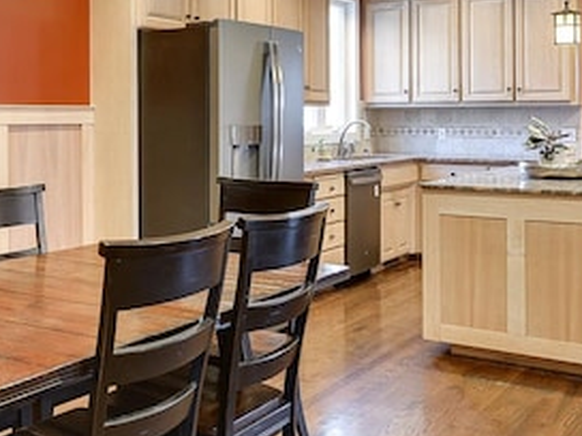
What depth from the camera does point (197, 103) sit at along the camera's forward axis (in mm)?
4291

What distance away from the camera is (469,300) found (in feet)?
13.8

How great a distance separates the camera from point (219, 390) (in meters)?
2.14

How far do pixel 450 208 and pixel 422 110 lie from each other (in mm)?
3376

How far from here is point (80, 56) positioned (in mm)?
4301

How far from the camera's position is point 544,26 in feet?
21.4

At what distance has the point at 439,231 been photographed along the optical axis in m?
4.22

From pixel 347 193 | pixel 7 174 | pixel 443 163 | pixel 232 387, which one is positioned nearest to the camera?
pixel 232 387

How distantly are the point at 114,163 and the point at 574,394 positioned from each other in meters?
2.48

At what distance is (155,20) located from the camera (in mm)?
4400

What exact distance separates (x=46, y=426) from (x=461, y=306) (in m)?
2.65

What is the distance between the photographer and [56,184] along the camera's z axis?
4.19 metres

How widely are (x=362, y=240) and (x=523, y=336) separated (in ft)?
6.80

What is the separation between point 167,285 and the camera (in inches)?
65.1

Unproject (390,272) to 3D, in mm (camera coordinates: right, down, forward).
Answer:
(741, 401, 6501)

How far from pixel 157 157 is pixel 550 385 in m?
2.20

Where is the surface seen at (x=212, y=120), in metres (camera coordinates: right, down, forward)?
(-0.41, -0.51, 4.28)

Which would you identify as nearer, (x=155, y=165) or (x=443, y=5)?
(x=155, y=165)

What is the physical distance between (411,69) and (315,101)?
54.4 inches

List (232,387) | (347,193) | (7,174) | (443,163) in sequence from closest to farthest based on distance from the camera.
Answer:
(232,387) < (7,174) < (347,193) < (443,163)

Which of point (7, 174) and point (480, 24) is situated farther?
point (480, 24)

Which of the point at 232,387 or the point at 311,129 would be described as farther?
the point at 311,129

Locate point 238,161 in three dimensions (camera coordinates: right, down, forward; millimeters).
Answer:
(-290, -312, 4496)
